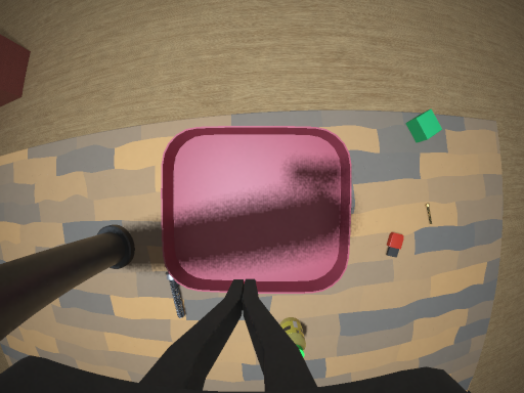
How much more must the gripper move forward for its fingers to be level with the bolt seen at (175,296)?
A) 512mm
B) 322mm
C) 203mm
Answer:
B
Robot, how far up or down in your own frame do you need to shift to line up with the bin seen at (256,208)?
A) up: 26mm
B) down: 26mm
Answer:
A
How far is it from the fingertips to the plug?
A) 203mm
B) 415mm
Answer:
B
Would you say the bottle is left or right of the gripper?
A) right
B) left
Answer:
A
Could you tell me how far to the left or right the bolt seen at (175,296) is from the fingers?
A) right: 151mm
B) left: 151mm
Answer:
B
How far left or right should I steer the arm to line up with the bin?
Answer:
right: 4mm
